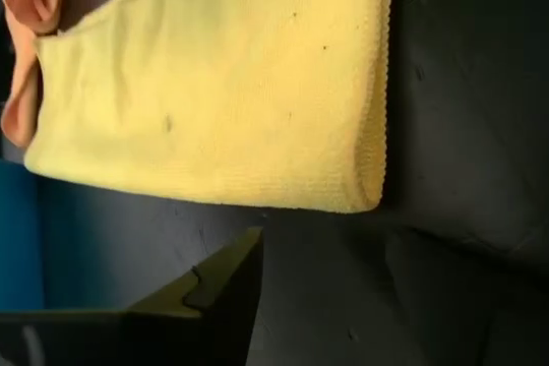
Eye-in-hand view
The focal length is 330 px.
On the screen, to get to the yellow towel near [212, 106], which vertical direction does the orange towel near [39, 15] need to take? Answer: Down
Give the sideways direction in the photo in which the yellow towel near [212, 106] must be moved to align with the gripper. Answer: Right
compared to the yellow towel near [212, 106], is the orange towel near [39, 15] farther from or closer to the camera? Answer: Farther
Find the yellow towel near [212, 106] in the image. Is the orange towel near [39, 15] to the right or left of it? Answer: Left
